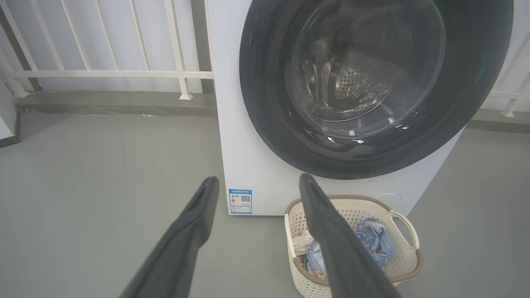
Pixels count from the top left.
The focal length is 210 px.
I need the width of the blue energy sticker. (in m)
0.061m

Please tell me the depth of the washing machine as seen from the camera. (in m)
0.453m

